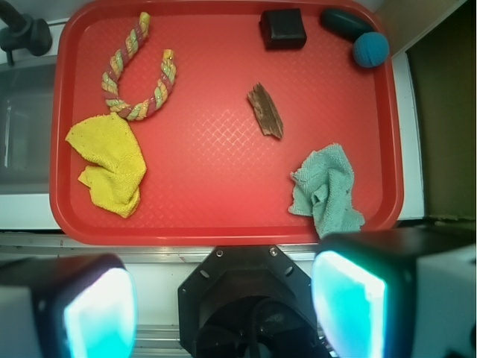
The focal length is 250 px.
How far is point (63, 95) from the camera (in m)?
0.274
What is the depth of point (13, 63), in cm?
29.1
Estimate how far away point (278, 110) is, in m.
0.291
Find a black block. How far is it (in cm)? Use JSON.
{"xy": [282, 28], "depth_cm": 27.8}
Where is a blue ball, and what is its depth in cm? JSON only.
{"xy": [370, 50], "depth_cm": 27.3}
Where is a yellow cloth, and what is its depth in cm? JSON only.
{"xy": [112, 159], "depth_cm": 26.9}
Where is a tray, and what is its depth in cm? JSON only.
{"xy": [217, 171], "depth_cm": 28.4}
